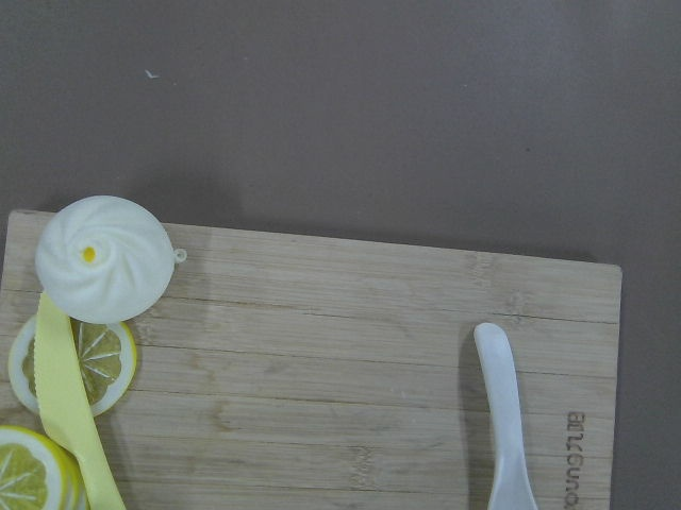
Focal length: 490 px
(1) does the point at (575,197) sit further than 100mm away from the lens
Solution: Yep
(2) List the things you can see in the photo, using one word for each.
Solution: board, bun, knife, lemon, spoon, table
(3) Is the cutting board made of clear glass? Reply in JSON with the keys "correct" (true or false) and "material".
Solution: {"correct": false, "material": "wood or bamboo"}
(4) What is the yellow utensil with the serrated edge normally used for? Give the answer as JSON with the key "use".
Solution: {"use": "cutting food"}
